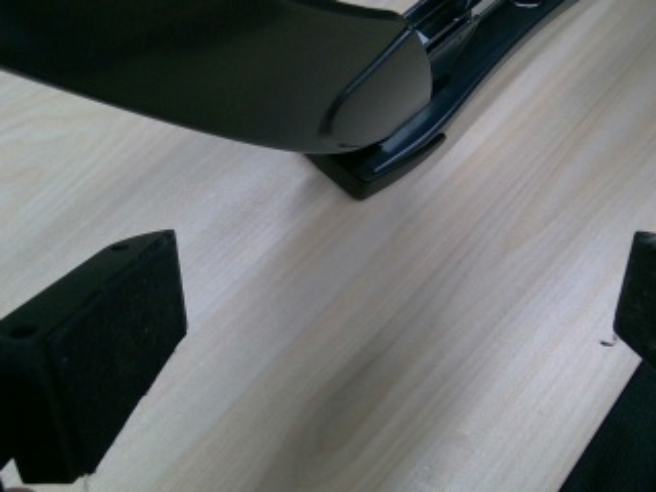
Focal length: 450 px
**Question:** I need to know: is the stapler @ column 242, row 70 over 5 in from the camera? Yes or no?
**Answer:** no

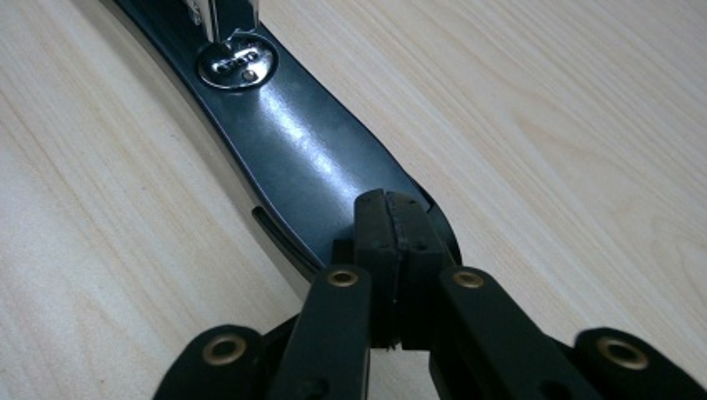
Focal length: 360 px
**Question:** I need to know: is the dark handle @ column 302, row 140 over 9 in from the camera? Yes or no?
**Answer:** no

